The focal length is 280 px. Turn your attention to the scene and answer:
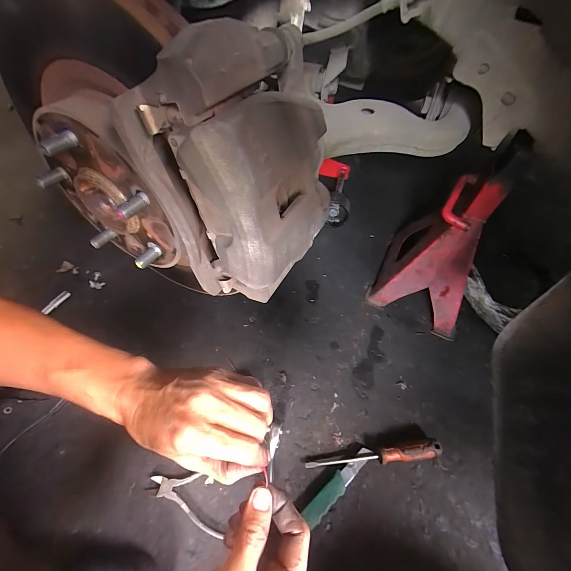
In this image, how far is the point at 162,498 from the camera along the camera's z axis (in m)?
0.432

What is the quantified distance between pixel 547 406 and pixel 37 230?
1.000m

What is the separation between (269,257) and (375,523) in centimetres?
46.4

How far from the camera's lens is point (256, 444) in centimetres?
22.4

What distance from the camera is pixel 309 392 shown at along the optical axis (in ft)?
1.784

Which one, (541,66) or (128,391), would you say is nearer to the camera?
(128,391)

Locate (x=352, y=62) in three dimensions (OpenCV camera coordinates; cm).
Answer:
(11.8, -39.5, 50.3)

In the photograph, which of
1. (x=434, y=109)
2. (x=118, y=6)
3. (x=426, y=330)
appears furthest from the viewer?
(x=426, y=330)

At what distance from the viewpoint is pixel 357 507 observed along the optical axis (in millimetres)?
445

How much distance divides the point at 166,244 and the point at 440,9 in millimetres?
432

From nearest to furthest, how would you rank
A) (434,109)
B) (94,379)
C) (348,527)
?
(94,379)
(348,527)
(434,109)

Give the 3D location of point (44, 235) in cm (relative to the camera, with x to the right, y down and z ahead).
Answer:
(-59.9, -12.3, 70.5)

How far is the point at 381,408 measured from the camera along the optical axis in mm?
535

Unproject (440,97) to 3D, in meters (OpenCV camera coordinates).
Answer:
(0.257, -0.312, 0.472)

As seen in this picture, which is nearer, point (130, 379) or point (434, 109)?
point (130, 379)

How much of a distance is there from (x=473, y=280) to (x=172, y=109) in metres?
0.735

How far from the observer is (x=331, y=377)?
56.2 cm

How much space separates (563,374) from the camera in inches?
9.22

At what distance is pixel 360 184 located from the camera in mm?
926

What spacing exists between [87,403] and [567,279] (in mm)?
428

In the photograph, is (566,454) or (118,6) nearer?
(118,6)

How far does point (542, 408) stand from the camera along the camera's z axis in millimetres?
233

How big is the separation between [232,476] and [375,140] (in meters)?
0.482
